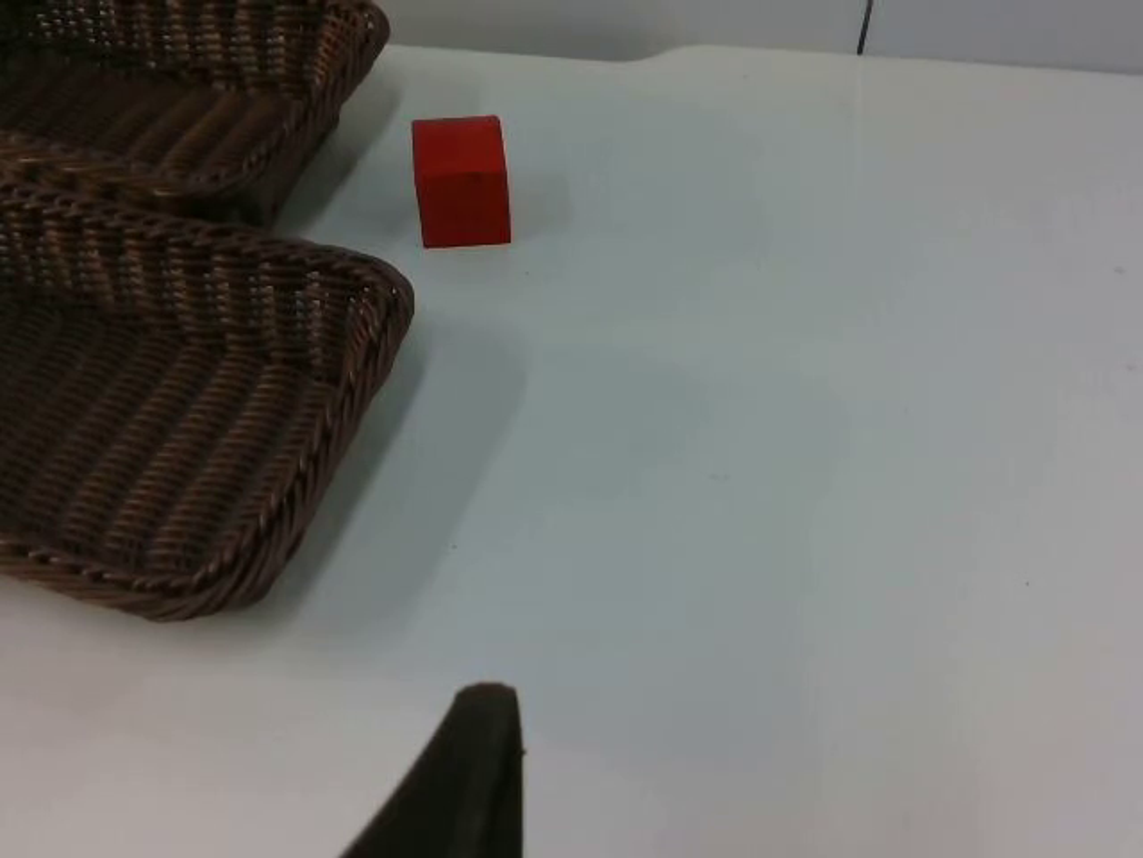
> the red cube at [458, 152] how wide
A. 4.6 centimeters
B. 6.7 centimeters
A
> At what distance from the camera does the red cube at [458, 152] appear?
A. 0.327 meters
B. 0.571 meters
B
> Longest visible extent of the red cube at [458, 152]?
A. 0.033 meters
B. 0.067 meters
B
